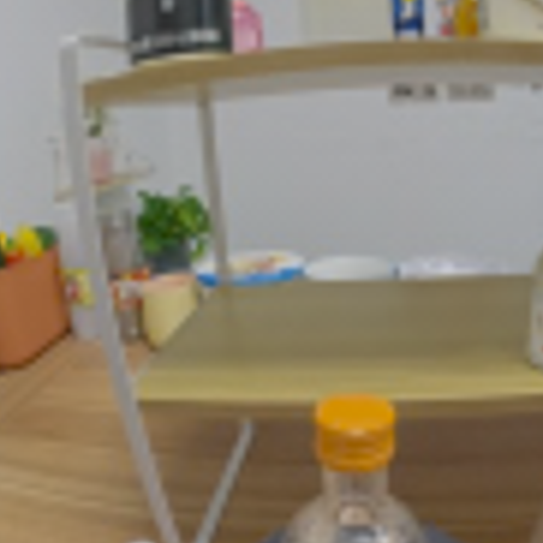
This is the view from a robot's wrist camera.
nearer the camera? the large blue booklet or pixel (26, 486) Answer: I don't see a large blue booklet.
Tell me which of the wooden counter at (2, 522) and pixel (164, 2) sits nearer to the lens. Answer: Pixel (164, 2)
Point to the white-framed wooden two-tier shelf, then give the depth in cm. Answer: (450, 68), 21.7 cm
